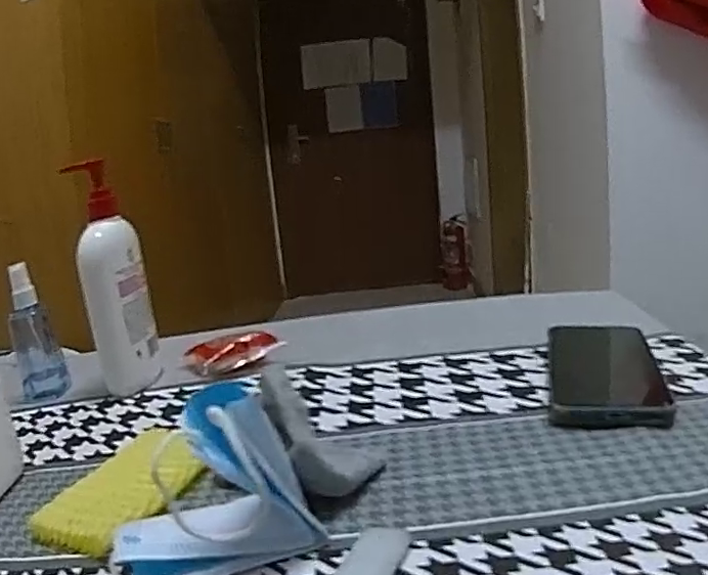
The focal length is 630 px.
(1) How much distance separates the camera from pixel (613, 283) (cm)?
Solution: 136.8 centimeters
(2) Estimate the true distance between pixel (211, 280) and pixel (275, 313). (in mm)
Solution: 1217 millimeters
